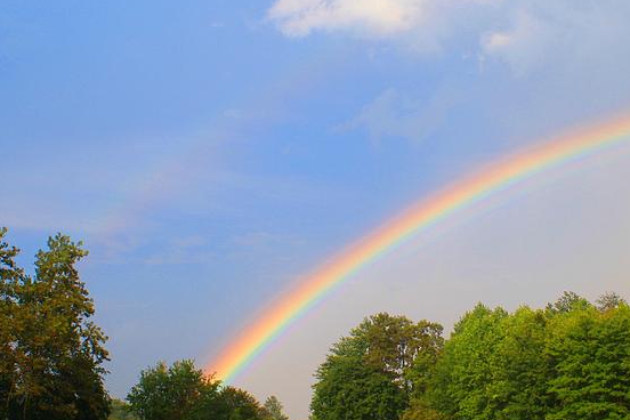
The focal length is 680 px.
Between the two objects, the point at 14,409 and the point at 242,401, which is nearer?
the point at 14,409

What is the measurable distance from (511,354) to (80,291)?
46101 mm

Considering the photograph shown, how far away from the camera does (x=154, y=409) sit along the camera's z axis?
7416 centimetres

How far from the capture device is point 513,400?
73936 millimetres

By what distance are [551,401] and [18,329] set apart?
5194 cm

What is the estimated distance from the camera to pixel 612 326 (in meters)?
61.1

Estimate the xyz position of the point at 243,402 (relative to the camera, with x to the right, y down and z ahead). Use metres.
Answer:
(-7.55, 20.78, 74.28)

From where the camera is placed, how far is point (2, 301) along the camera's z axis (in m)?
54.7

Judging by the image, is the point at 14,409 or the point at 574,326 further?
the point at 574,326

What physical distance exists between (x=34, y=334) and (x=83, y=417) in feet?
32.6

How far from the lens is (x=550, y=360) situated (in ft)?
236

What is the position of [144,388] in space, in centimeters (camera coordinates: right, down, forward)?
(-1826, 1936, 7559)

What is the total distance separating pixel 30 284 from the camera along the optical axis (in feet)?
188

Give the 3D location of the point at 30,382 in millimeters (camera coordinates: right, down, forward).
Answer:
(-21359, 13115, 53748)

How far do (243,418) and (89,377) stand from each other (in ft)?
64.8

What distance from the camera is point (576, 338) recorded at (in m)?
65.2

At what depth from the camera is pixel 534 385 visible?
71845 millimetres

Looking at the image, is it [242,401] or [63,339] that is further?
[242,401]

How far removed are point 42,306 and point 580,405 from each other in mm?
47797

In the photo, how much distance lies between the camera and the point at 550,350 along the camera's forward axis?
69624 mm

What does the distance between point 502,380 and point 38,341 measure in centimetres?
4887
